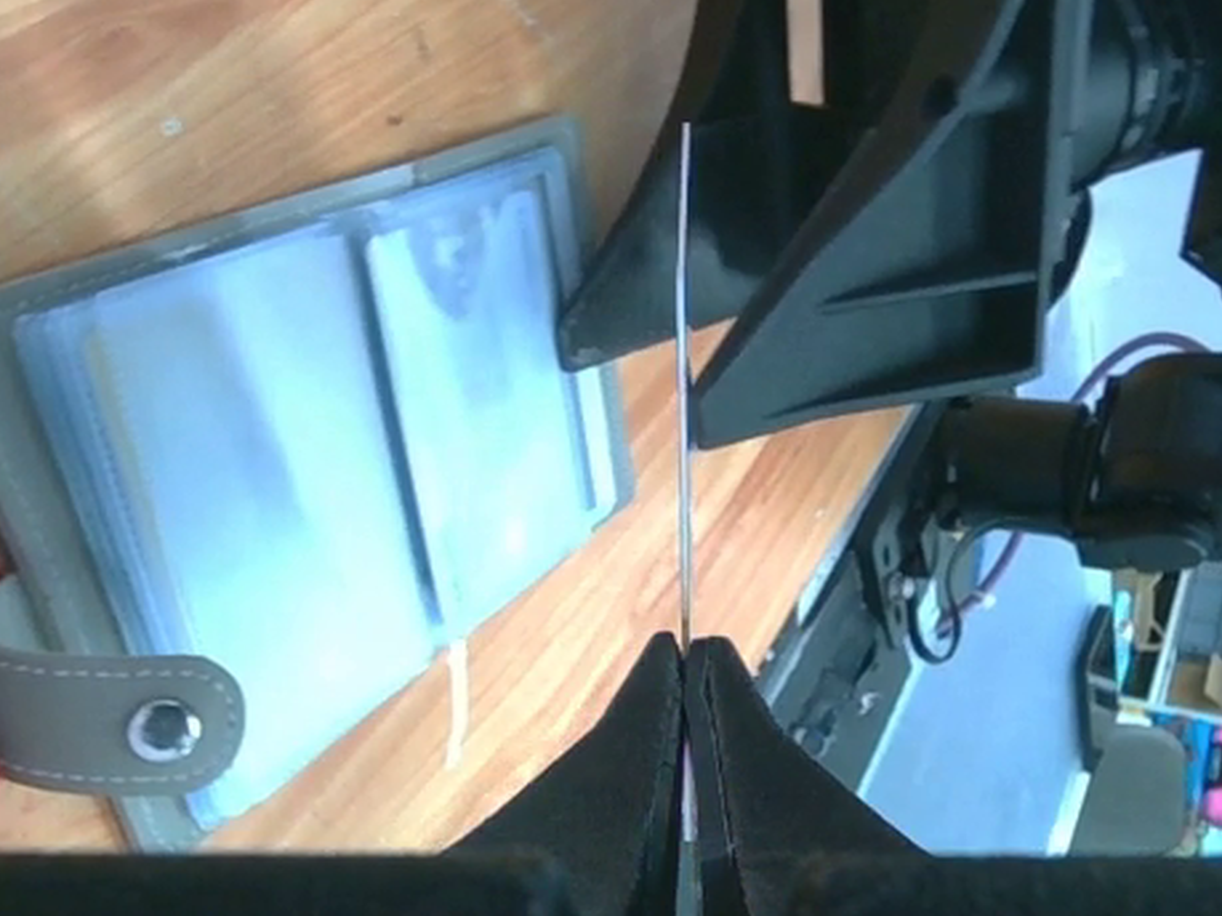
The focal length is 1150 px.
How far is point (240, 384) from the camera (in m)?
0.197
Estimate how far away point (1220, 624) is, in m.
4.331
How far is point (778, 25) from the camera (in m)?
0.278
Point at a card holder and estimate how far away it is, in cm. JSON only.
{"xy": [123, 717], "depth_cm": 16.2}
